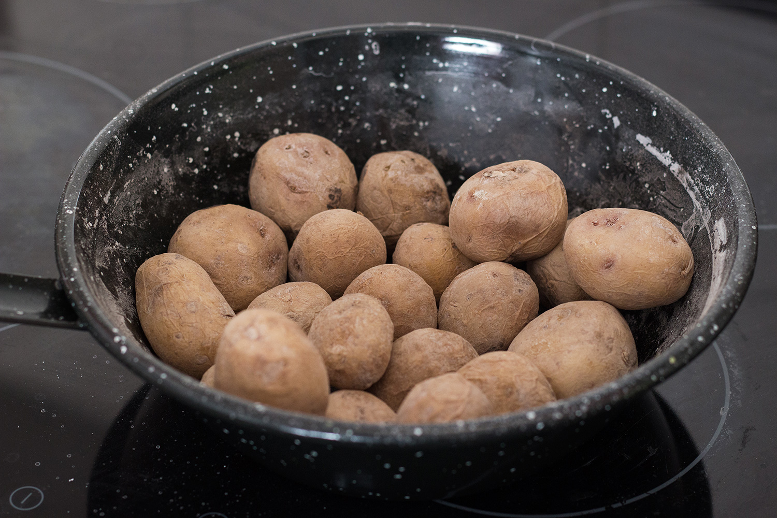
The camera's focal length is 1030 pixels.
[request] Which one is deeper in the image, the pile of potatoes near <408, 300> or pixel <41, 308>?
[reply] the pile of potatoes near <408, 300>
